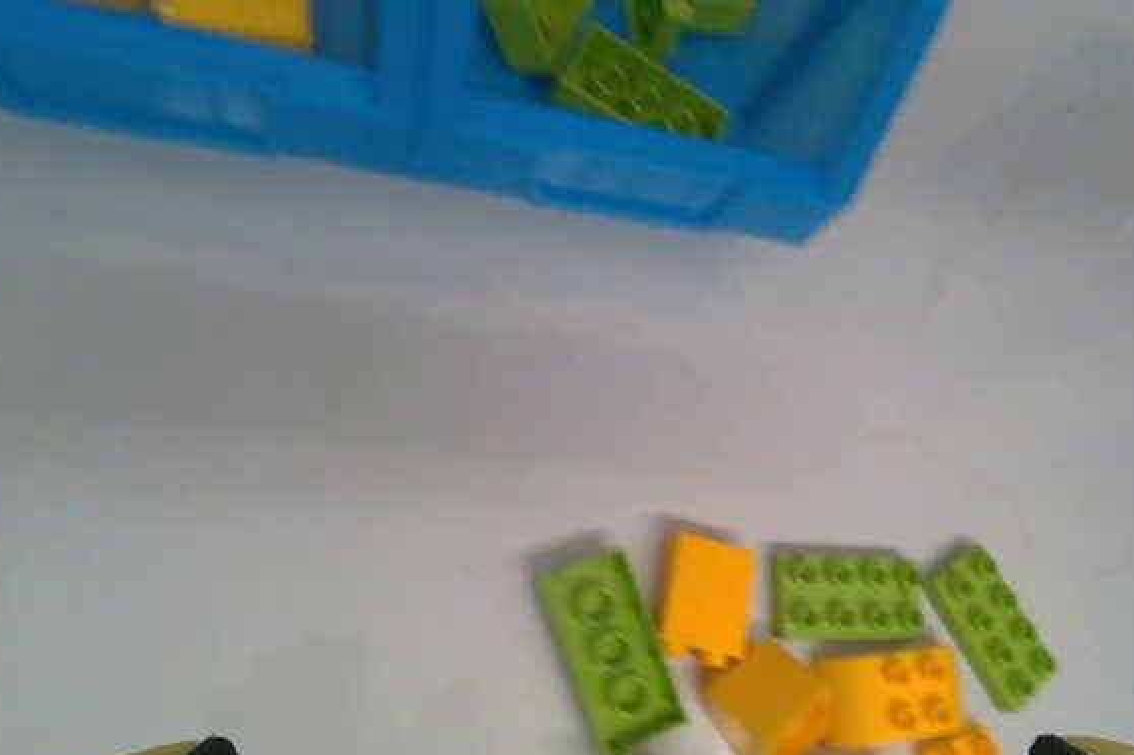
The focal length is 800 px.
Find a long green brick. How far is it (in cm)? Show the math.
Pixel: (600, 616)
Endpoints: (578, 562), (647, 741)
Size in the image = sqrt((647 - 578)**2 + (741 - 562)**2) = 192 px
Actual size ~ 6.3 cm
Depth = focal length * actual size / size in the image = 800 * 6.3 / 192 = 26.2 cm
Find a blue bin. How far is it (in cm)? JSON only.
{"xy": [406, 89], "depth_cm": 22.5}
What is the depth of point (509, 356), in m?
0.285
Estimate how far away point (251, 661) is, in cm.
23.6
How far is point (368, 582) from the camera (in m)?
0.252
